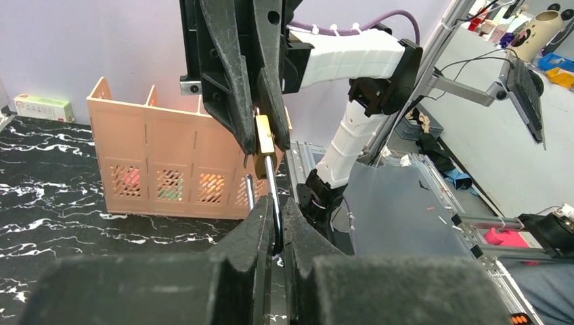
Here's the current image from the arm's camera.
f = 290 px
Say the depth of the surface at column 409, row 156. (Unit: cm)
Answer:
Its depth is about 108.5 cm.
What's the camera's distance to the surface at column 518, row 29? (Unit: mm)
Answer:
Roughly 2354 mm.
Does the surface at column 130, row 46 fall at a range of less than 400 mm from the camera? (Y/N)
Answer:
N
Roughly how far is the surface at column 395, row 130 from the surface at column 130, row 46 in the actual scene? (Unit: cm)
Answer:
It comes to 254.5 cm.
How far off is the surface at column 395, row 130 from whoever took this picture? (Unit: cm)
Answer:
278.5 cm from the camera.
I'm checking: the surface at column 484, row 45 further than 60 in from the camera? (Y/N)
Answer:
Y
